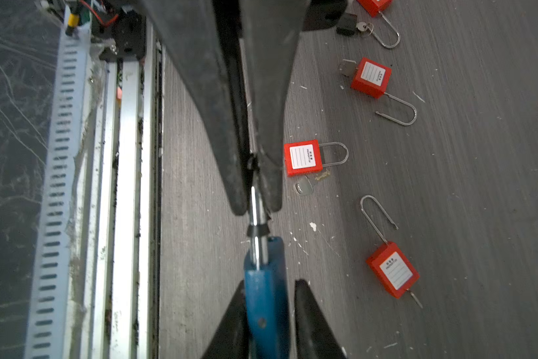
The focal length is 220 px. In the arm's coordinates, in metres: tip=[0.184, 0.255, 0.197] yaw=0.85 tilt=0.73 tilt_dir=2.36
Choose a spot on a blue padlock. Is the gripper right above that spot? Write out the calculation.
Blue padlock: pixel (266, 292)
Where the gripper would land: (272, 289)
Offset right in the picture ≈ -0.003 m
Offset up in the picture ≈ 0.004 m
Picture right, in the arm's axes = (cos(yaw), sin(yaw)) = (cos(0.85), sin(0.85)) = (0.660, 0.751)
Picture up, in the arm's axes = (-sin(yaw), cos(yaw)) = (-0.751, 0.660)
Move = offset right × picture right + offset up × picture up = -0.003 × (0.660, 0.751) + 0.004 × (-0.751, 0.660) = (-0.005, 0.000) m
New position = tip + move = (0.184, 0.255) + (-0.005, 0.000) = (0.179, 0.255) m
Length of the move = √((-0.005)² + 0.000²) = 0.005 m
Lined up (within 0.02 m)? 0.005 < 0.02, so yes
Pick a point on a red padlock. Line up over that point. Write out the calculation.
Red padlock: pixel (303, 157)
Where the gripper would land: (272, 289)
Offset right in the picture ≈ 0.048 m
Offset up in the picture ≈ 0.103 m
Picture right, in the arm's axes = (cos(yaw), sin(yaw)) = (cos(0.85), sin(0.85)) = (0.660, 0.751)
Picture up, in the arm's axes = (-sin(yaw), cos(yaw)) = (-0.751, 0.660)
Move = offset right × picture right + offset up × picture up = 0.048 × (0.660, 0.751) + 0.103 × (-0.751, 0.660) = (-0.046, 0.104) m
New position = tip + move = (0.184, 0.255) + (-0.046, 0.104) = (0.138, 0.359) m
Length of the move = √((-0.046)² + 0.104²) = 0.114 m
Lined up before the move (within 0.02 m)? 0.114 ≥ 0.02, so no
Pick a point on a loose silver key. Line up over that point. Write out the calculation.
Loose silver key: pixel (303, 188)
Where the gripper would land: (272, 289)
Offset right in the picture ≈ 0.051 m
Offset up in the picture ≈ 0.070 m
Picture right, in the arm's axes = (cos(yaw), sin(yaw)) = (cos(0.85), sin(0.85)) = (0.660, 0.751)
Picture up, in the arm's axes = (-sin(yaw), cos(yaw)) = (-0.751, 0.660)
Move = offset right × picture right + offset up × picture up = 0.051 × (0.660, 0.751) + 0.070 × (-0.751, 0.660) = (-0.019, 0.085) m
New position = tip + move = (0.184, 0.255) + (-0.019, 0.085) = (0.165, 0.340) m
Length of the move = √((-0.019)² + 0.085²) = 0.087 m
Lined up before the move (within 0.02 m)? 0.087 ≥ 0.02, so no
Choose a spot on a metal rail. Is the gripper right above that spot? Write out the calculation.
Metal rail: pixel (133, 169)
Where the gripper would land: (272, 289)
Offset right in the picture ≈ -0.170 m
Offset up in the picture ≈ 0.094 m
Picture right, in the arm's axes = (cos(yaw), sin(yaw)) = (cos(0.85), sin(0.85)) = (0.660, 0.751)
Picture up, in the arm's axes = (-sin(yaw), cos(yaw)) = (-0.751, 0.660)
Move = offset right × picture right + offset up × picture up = -0.170 × (0.660, 0.751) + 0.094 × (-0.751, 0.660) = (-0.183, -0.066) m
New position = tip + move = (0.184, 0.255) + (-0.183, -0.066) = (0.001, 0.189) m
Length of the move = √((-0.183)² + (-0.066)²) = 0.195 m
Lined up (within 0.02 m)? 0.195 ≥ 0.02, so no
